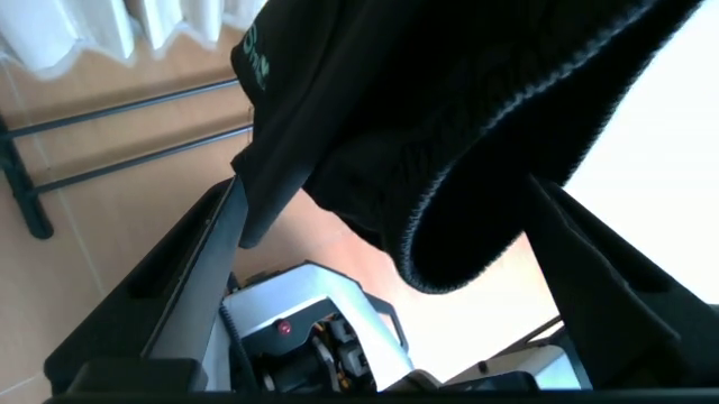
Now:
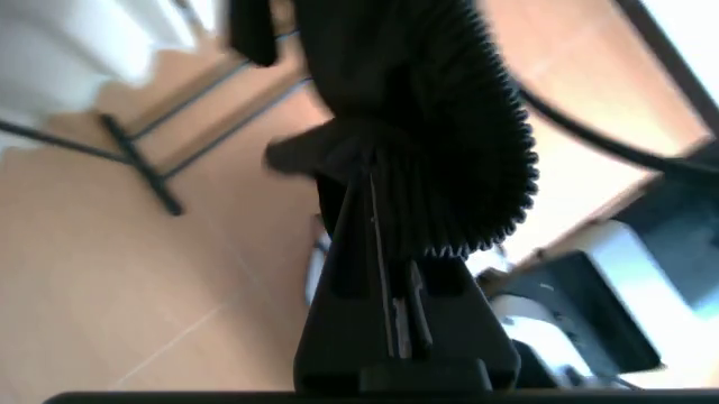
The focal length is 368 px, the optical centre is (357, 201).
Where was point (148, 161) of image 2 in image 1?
[25, 165]
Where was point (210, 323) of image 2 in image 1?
[36, 387]
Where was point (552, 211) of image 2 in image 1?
[448, 311]
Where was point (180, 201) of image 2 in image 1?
[51, 220]
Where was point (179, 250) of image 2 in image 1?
[25, 283]
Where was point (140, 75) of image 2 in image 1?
[51, 66]
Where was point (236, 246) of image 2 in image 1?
[109, 290]
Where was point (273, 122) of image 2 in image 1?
[194, 164]
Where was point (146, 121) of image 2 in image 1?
[37, 120]
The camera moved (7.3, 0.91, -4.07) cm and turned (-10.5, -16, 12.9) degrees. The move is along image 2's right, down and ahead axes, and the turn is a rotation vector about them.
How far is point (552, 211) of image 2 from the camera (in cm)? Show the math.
In image 1: (448, 311)
Lens distortion: small
Without the rotation = (448, 311) rotated by (10.5, 16, -12.9) degrees = (580, 213)
Parallax in x = 580 - 552 = 28 px
Pixels from centre = 580 - 357 = 223 px
Depth = (focal length * move right - pixels from centre * move ahead) / parallax = (368 * 7.3 - 223 * (-4.07)) / 28 = (2686.4 - (-907.61)) / 28 = 3594.01 / 28 = 128.4 cm
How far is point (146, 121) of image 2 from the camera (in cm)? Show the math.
In image 1: (37, 120)
Lens distortion: small
Without the rotation = (37, 120) rotated by (10.5, 16, -12.9) degrees = (162, 122)
Parallax in x = 162 - 146 = 16 px
Pixels from centre = 162 - 357 = -195 px
Depth = (focal length * move right - pixels from centre * move ahead) / parallax = (368 * 7.3 - (-195) * (-4.07)) / 16 = (2686.4 - 793.65) / 16 = 1892.75 / 16 = 118.3 cm
